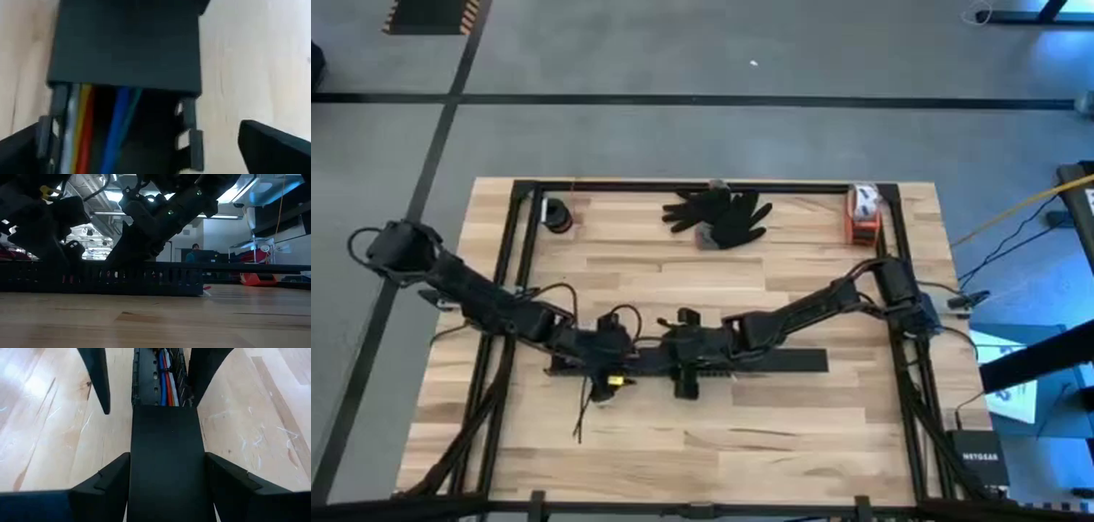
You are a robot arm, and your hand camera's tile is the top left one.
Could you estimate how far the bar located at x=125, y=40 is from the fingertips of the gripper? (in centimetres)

That's about 3.7 cm.

